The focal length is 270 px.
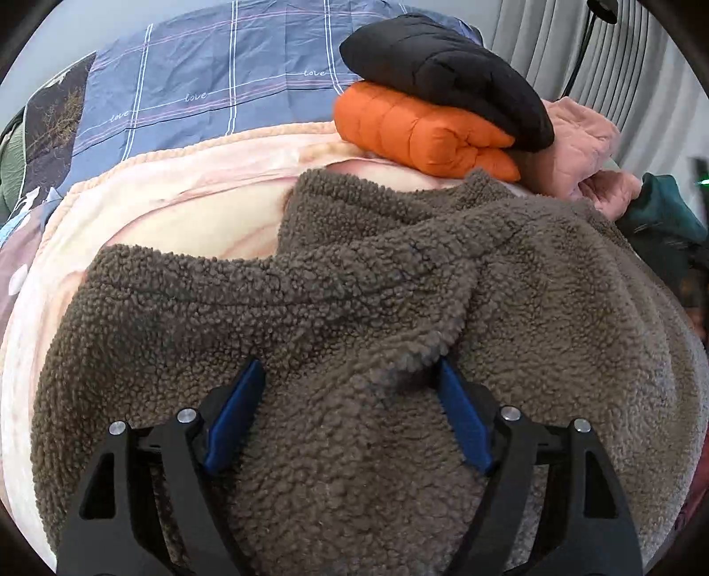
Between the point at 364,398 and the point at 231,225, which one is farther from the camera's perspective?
the point at 231,225

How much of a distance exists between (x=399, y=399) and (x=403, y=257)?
2.44 inches

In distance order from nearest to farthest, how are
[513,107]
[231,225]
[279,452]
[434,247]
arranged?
1. [279,452]
2. [434,247]
3. [231,225]
4. [513,107]

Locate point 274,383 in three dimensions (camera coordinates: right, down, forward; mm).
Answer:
(-32, 40, 105)

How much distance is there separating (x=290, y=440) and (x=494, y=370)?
92mm

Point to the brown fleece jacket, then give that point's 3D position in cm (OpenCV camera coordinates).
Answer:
(355,301), at (0.2, 0.6, 11.4)

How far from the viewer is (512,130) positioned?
297 millimetres

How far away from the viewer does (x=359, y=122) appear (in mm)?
351

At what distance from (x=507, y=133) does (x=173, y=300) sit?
43.5 centimetres

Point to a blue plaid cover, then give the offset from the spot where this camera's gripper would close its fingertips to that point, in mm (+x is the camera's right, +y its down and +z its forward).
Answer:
(200, 93), offset (-438, -597, 417)

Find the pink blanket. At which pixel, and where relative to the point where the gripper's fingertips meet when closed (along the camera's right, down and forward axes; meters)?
[186,208], offset (-0.159, -0.111, 0.091)

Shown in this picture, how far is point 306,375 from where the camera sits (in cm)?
10.5

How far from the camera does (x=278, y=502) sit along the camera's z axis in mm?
60

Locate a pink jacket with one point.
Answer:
(585, 146)

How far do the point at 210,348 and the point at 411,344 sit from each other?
0.082 m

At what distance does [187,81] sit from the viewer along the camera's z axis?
1.694ft

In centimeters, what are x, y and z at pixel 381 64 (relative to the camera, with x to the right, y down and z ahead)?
(4.5, -32.5, 29.5)

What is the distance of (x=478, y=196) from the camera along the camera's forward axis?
201 millimetres

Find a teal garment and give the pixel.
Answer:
(665, 217)

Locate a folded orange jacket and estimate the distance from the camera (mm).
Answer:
(412, 133), 279 mm

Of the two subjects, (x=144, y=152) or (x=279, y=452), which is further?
(x=144, y=152)

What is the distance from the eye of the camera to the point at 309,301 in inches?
4.33

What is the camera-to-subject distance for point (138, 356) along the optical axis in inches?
3.33
